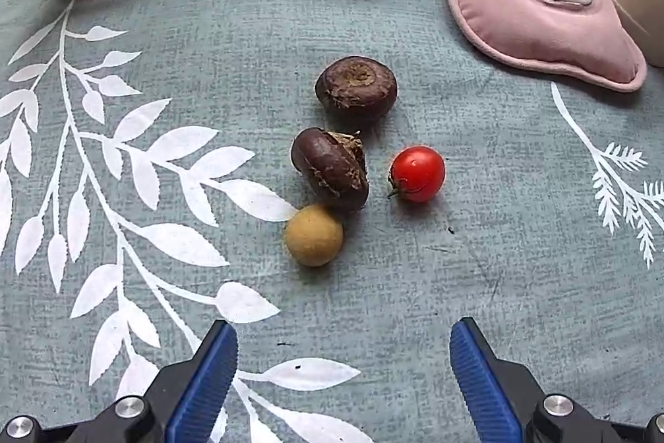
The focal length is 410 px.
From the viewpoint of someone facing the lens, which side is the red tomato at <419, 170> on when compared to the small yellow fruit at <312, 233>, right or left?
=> left
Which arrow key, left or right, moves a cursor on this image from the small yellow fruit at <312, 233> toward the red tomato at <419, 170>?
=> right
